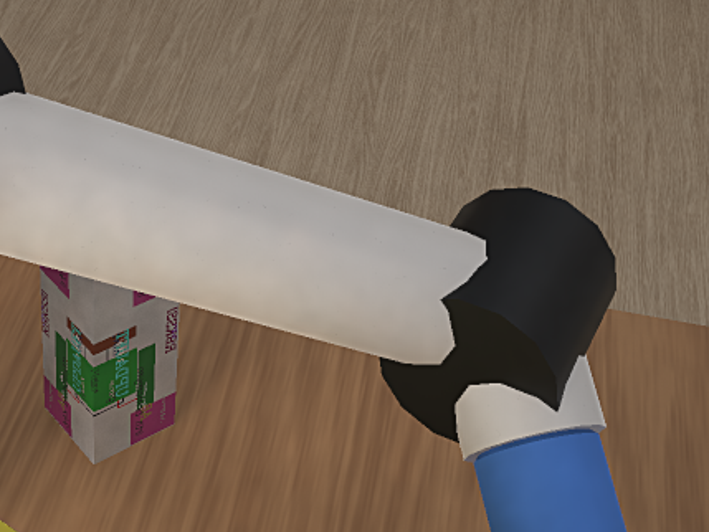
**Question:** What's the distance to pixel [174, 412] from the camera position in metres? Format: JSON
**Answer:** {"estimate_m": 1.041}

**Question:** What's the depth of pixel [190, 313] in this frame in metres? Format: JSON
**Answer:** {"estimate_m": 1.140}

**Question:** is pixel [156, 318] further away than 2 meters from cam
Format: JSON
**Answer:** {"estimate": false}

